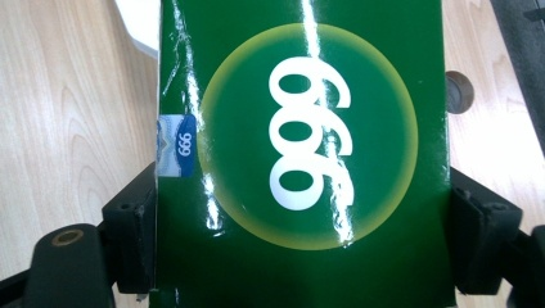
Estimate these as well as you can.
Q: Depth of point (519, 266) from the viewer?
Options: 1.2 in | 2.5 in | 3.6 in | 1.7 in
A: 2.5 in
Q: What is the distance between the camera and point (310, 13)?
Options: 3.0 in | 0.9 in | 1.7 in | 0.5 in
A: 3.0 in
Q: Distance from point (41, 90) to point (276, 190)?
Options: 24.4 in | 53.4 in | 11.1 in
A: 11.1 in
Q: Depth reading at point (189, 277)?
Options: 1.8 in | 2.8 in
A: 2.8 in
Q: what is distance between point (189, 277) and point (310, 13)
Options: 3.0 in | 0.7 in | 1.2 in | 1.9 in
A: 3.0 in
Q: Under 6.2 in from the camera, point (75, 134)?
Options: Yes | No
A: No
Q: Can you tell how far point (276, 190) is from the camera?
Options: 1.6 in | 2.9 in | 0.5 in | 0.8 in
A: 2.9 in
